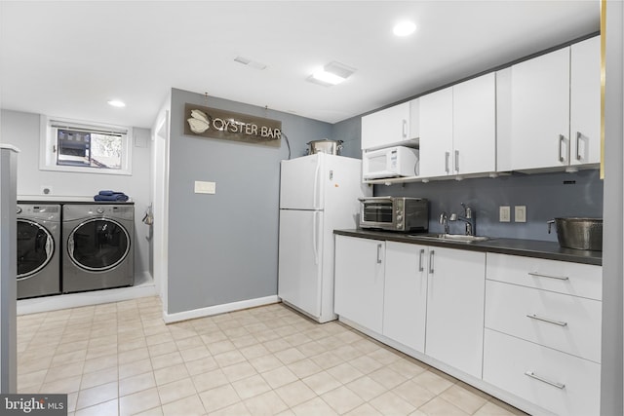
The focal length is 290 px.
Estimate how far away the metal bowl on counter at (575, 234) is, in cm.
166.7
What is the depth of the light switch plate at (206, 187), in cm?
309.4
